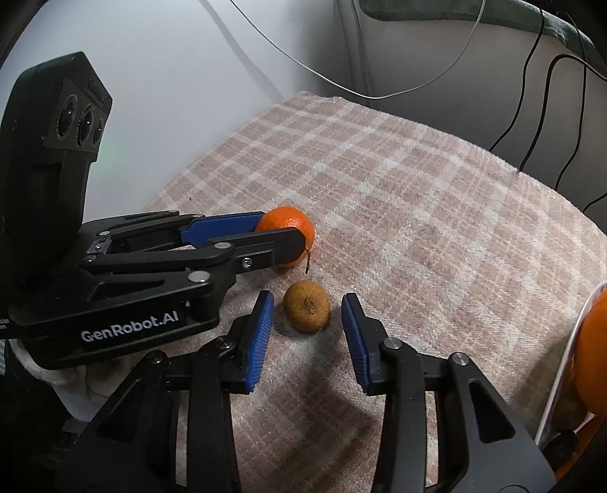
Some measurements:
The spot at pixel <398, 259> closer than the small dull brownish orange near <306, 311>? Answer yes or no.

No.

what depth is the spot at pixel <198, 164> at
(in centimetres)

I'd estimate 26.0 centimetres.

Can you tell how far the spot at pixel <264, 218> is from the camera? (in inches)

The camera is 5.6 inches from the spot at pixel <264, 218>.

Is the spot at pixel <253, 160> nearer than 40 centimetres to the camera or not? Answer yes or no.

Yes.

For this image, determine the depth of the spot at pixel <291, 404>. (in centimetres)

I'd say 10.2 centimetres.

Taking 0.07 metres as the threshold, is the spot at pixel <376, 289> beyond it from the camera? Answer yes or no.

Yes.

